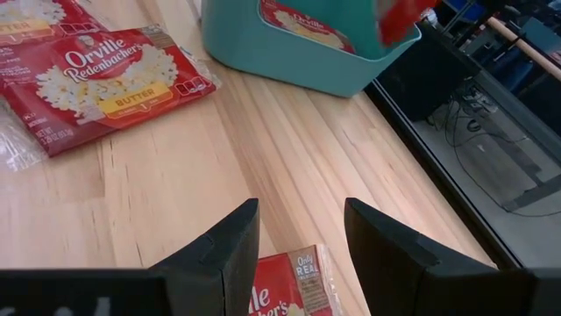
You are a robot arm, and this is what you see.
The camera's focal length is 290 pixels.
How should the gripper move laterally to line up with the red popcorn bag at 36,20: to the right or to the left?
Left.
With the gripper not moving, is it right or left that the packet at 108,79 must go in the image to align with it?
Right.
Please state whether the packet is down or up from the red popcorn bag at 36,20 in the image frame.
Down.
